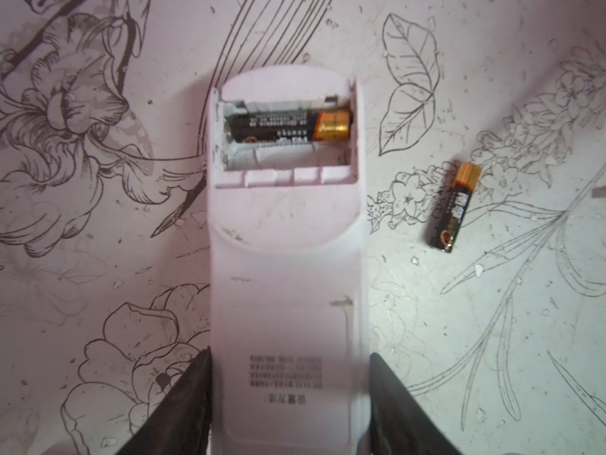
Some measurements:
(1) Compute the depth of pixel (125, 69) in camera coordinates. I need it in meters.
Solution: ~0.112 m
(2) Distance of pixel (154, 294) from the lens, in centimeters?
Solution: ~11.9 cm
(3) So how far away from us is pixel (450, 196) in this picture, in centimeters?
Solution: ~13.3 cm
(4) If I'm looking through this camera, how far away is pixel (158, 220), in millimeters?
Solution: ~118 mm
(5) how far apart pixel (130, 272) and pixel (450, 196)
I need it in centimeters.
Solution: ~16.0 cm
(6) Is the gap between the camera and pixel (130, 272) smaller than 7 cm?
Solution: nope
